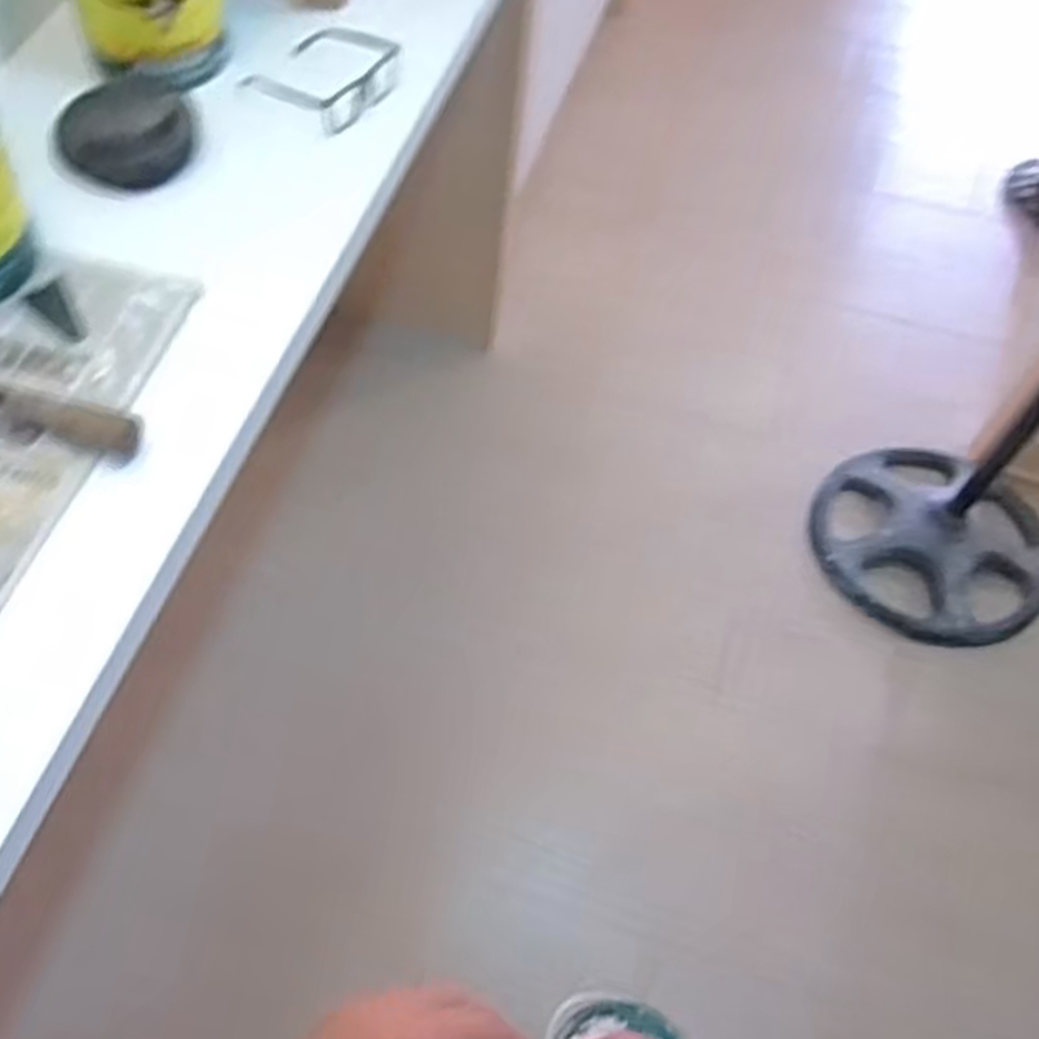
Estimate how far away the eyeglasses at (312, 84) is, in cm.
115.1
